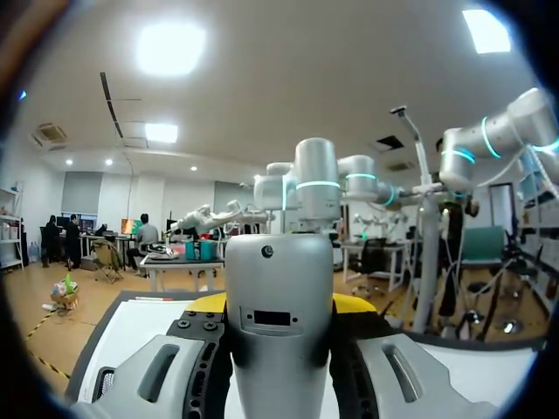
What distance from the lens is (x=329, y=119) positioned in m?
2.384

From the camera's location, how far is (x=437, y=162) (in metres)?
3.135

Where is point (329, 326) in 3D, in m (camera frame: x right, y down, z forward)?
(0.021, 0.051, 0.074)

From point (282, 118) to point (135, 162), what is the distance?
3.568 meters

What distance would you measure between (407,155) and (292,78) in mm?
3003

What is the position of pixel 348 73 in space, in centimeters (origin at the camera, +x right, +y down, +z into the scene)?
(67.2, -149.7, 143.0)

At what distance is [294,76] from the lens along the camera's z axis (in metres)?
1.577

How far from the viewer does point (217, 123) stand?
2.482m

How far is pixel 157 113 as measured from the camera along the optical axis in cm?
193.4

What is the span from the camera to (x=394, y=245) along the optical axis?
2647 millimetres

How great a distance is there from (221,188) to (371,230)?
3912mm

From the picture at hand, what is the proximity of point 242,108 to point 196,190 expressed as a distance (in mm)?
3024

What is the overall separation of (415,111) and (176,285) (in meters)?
4.485

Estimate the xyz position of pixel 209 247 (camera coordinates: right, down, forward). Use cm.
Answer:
(-63.1, 26.5, 145.8)

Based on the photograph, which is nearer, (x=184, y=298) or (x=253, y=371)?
(x=253, y=371)

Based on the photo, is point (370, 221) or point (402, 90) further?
point (370, 221)

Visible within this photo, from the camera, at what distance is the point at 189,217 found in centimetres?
146.6

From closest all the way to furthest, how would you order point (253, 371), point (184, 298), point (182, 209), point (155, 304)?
point (253, 371)
point (155, 304)
point (184, 298)
point (182, 209)

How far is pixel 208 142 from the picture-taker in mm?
3081

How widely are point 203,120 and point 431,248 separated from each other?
3.064 meters

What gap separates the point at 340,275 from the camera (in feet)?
12.838

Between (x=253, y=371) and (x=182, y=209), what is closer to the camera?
(x=253, y=371)

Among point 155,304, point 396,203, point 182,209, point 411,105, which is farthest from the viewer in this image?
point 182,209
